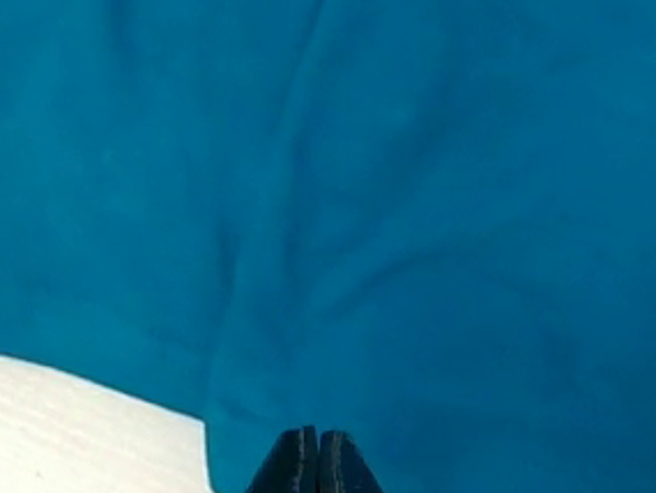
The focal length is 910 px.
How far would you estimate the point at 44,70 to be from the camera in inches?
7.63

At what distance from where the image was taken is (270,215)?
190 millimetres

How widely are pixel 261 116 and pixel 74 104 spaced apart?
4.1cm

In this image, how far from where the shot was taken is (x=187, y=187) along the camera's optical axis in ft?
0.642

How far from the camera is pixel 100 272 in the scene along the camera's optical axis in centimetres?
20.5

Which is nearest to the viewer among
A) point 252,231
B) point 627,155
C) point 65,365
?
point 627,155

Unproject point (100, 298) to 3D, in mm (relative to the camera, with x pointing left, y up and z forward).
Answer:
(52, -12, 207)

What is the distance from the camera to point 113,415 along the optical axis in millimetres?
227

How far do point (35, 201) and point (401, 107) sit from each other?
0.084m

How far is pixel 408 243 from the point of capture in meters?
0.183

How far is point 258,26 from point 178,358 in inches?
2.98

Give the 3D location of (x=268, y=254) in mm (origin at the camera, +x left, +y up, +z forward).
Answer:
(13, -2, 192)

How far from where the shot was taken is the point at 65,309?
0.209m

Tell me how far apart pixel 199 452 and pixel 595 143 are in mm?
120

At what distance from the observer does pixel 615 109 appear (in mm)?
171

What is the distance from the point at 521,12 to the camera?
170mm

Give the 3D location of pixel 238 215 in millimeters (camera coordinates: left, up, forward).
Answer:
(19, 6, 195)

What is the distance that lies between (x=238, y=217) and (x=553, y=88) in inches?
2.73

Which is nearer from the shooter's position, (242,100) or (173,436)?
(242,100)

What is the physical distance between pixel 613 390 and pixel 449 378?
34 mm

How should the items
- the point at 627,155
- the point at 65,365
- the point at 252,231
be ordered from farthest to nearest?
the point at 65,365 → the point at 252,231 → the point at 627,155

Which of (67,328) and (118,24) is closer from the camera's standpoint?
(118,24)

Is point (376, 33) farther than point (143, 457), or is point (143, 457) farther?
point (143, 457)
